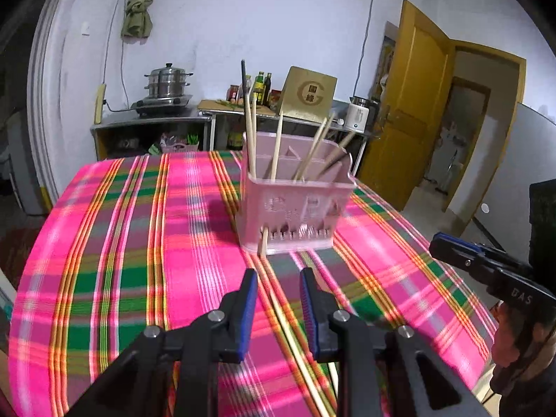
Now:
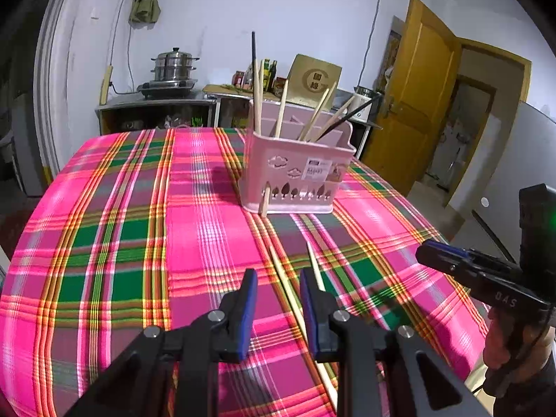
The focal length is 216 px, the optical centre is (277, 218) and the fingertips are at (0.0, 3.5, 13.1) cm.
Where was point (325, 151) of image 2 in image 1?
[324, 189]
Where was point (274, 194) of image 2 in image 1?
[273, 234]
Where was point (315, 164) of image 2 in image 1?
[314, 203]
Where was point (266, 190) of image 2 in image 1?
[265, 231]
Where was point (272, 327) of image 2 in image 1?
[275, 374]
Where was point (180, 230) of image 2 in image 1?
[180, 277]
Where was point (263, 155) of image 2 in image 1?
[260, 198]
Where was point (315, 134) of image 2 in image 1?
[313, 171]
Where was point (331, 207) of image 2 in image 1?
[332, 241]
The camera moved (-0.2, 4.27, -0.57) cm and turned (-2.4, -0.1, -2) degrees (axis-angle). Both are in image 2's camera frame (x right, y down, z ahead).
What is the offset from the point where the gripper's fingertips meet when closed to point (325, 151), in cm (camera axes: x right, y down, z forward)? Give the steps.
Match in image 1: (324, 189)
Lens distortion: too large to triangulate
Estimated depth ≈ 26.6 cm
Right of the camera ≈ 6.2 cm
Down from the camera ≈ -8.8 cm
From the fingertips = (right, down, depth) - fingertips = (6.2, -8.8, 26.6) - (0.0, 3.5, 13.1) = (6.2, -12.3, 13.5) cm
Between the fingers? no
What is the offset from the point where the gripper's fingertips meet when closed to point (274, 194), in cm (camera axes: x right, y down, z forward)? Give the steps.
Match in image 1: (273, 234)
Lens distortion: small
Without the rotation = (273, 234) rotated by (2.4, 0.1, 2) degrees = (273, 225)
Parallax in y = 225 - 194 = 31 px
Pixels from centre = 225 - 218 = 7 px
Depth = (focal length * move down - pixels from centre * move ahead) / parallax = (216 * 4.27 - 7 * (-0.57)) / 31 = (922.32 - (-3.99)) / 31 = 926.31 / 31 = 29.9 cm
Right of the camera = (x - centre x) * depth / focal length = (274 - 277) * 29.9 / 216 = -0.4 cm
Down from the camera = (y - centre y) * depth / focal length = (194 - 218) * 29.9 / 216 = -3.3 cm
From the fingertips = (right, down, depth) - fingertips = (-0.4, -3.3, 29.9) - (0.0, 3.5, 13.1) = (-0.4, -6.8, 16.8) cm
Between the fingers? no
